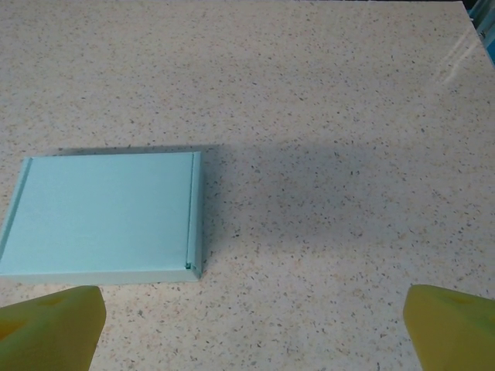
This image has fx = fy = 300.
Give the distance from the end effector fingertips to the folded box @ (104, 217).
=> It measures 185mm.
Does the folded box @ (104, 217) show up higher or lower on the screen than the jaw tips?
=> In the picture, the folded box @ (104, 217) appears higher than the jaw tips.
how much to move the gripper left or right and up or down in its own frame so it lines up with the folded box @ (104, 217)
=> Go 116mm to the left and 54mm down.
